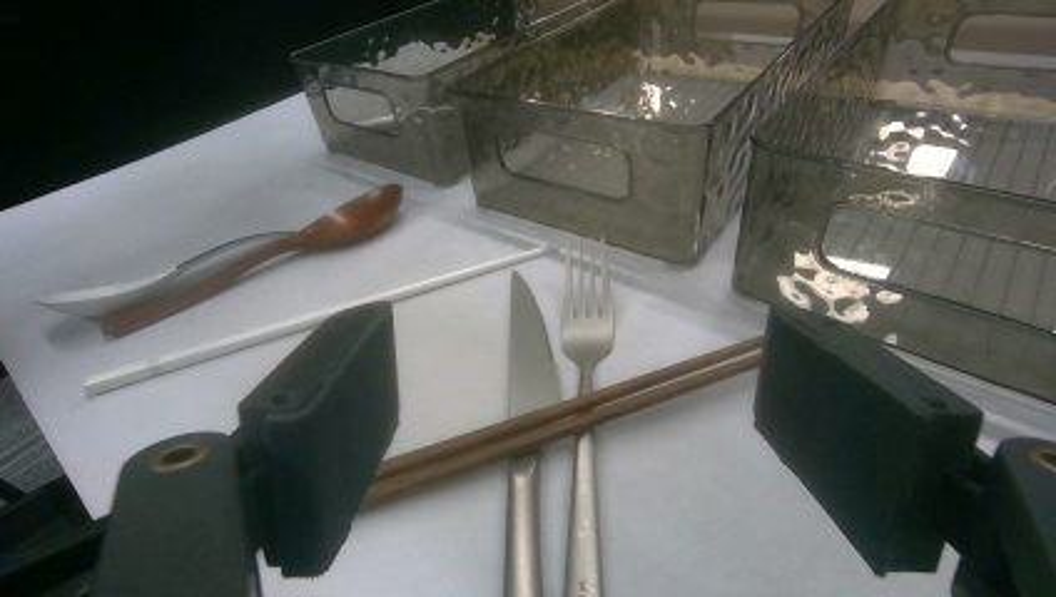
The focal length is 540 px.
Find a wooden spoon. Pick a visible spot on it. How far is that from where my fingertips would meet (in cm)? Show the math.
Where the fingertips would meet: pixel (569, 330), depth ~ 11.2 cm
Wooden spoon: pixel (364, 217), depth ~ 33.1 cm
Ahead = object depth - fingertip depth = 33.1 - 11.2 = 21.9 cm
Right of the fingertips ~ -10.8 cm
Down from the fingertips ~ -5.6 cm
Straight-line distance = sqrt(ahead**2 + right**2 + down**2) = sqrt(21.9**2 + (-10.8)**2 + (-5.6)**2) = 25.1 cm
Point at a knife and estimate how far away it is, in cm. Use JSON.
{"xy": [534, 386], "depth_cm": 22.8}
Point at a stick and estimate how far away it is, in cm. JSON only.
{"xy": [434, 463], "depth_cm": 19.6}
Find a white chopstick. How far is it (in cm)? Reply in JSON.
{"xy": [130, 374], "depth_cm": 26.6}
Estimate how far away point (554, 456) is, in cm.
20.4
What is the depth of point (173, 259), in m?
0.347
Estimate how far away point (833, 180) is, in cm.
19.3
